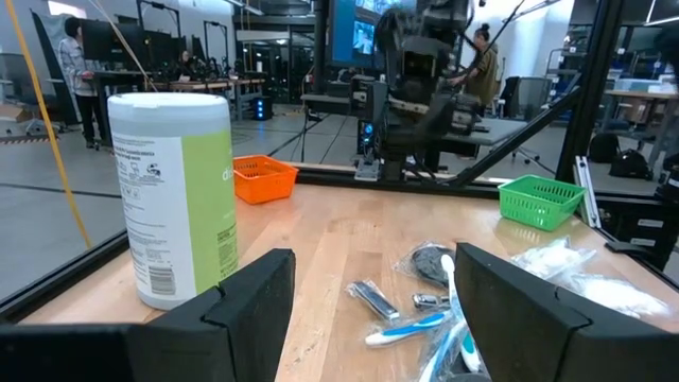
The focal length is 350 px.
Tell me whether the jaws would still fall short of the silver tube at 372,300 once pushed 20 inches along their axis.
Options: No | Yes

No

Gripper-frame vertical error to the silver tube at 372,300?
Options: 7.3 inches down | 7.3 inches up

7.3 inches down

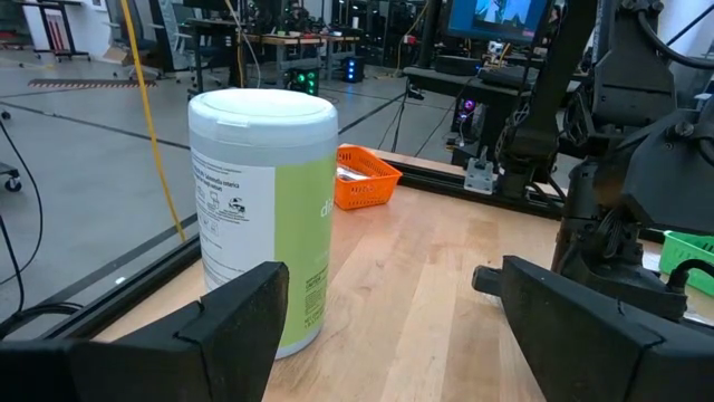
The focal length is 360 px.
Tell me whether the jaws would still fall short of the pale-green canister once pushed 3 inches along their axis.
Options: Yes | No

Yes

